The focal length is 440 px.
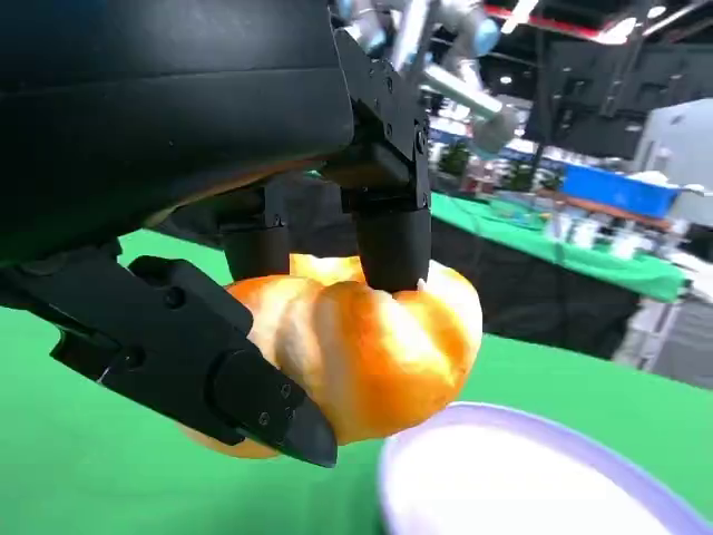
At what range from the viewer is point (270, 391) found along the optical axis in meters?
0.099

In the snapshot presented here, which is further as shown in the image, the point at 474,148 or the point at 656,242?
the point at 474,148

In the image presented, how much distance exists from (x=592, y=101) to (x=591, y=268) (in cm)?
182.9

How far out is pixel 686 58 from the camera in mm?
2047

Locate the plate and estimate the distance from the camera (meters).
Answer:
(524, 479), 0.284 meters

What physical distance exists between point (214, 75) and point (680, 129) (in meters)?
1.761

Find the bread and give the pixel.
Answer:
(380, 346)

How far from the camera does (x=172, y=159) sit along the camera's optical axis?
62 millimetres

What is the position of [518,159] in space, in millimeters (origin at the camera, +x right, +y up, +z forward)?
(1195, 841, 3353)

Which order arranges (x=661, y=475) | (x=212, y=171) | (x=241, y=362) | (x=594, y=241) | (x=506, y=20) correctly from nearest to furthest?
1. (x=212, y=171)
2. (x=241, y=362)
3. (x=661, y=475)
4. (x=594, y=241)
5. (x=506, y=20)

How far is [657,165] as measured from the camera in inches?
57.00

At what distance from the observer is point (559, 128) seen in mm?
2533

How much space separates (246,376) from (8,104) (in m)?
0.063

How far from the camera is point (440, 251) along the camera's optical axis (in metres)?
0.999

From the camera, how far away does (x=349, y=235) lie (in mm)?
1009

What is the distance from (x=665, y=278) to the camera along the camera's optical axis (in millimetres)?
936

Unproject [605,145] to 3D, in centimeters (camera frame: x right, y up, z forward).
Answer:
(130.7, 67.0, 234.1)

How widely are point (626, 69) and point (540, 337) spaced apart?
194.1cm

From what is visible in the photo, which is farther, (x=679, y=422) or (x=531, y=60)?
(x=531, y=60)
